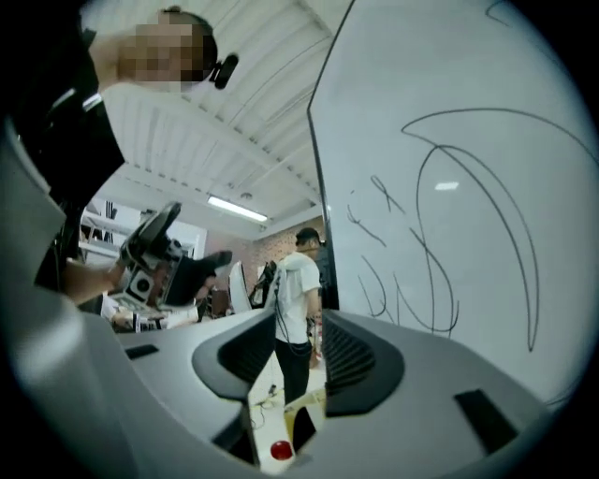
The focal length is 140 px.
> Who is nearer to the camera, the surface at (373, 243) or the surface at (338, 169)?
The surface at (373, 243)
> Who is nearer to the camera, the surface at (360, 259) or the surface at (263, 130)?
The surface at (360, 259)
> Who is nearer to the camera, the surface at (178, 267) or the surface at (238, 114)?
The surface at (178, 267)
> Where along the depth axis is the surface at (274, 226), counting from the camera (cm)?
363.9 cm
